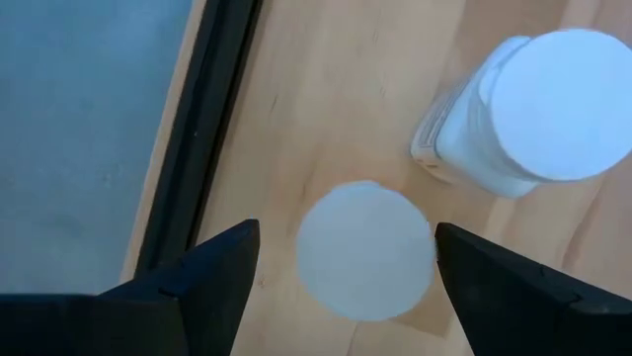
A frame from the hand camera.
Question: Should the gripper translate right or left in the image frame to increase separation from the pale translucent cap at <560, 105>?
Answer: left

Question: is the claw on the right of the white bottle at <527, 128>? (yes/no)
Answer: no

Question: Down or up — which way should the gripper shift in the frame to approach the white bottle at <527, 128>?
Answer: up

